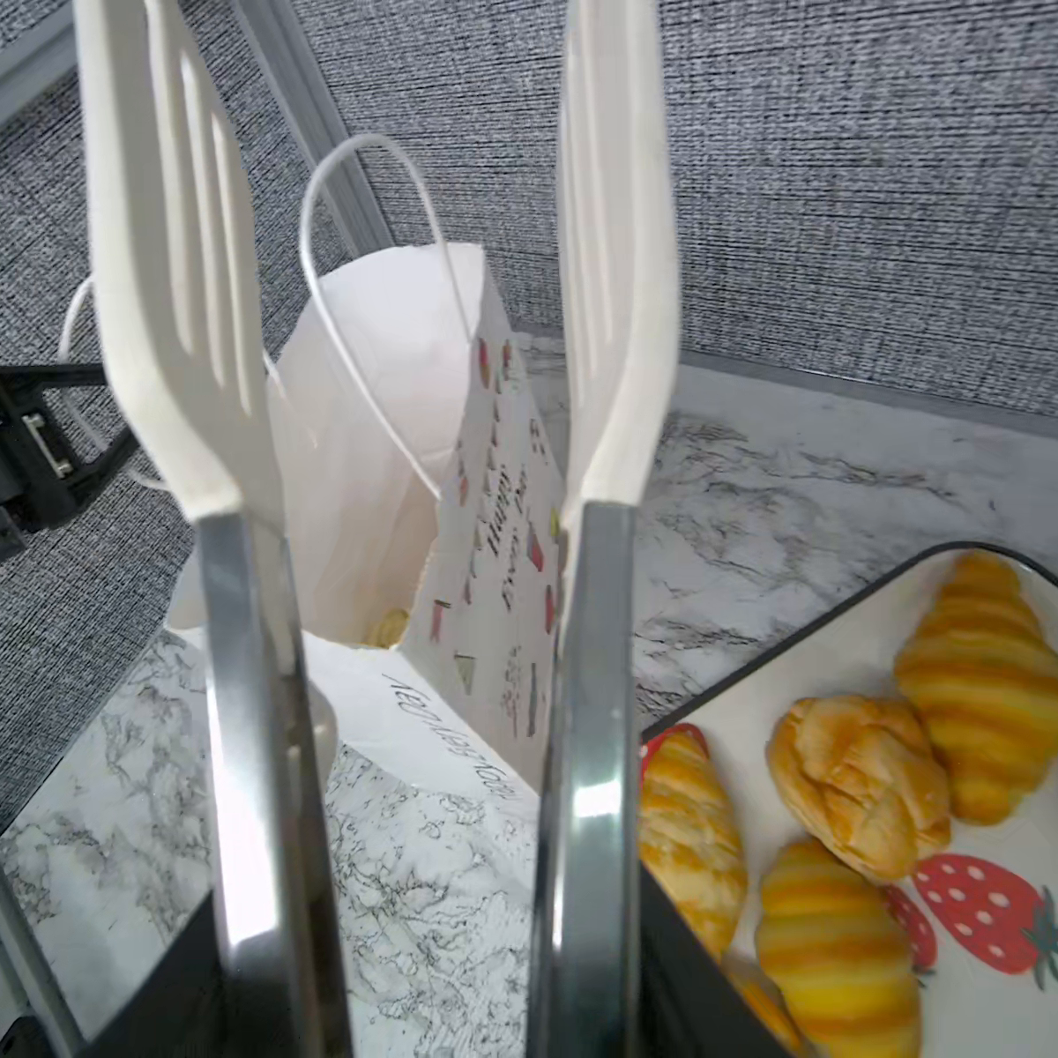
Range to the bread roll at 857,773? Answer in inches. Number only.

12.8

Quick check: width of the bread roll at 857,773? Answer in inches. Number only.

3.2

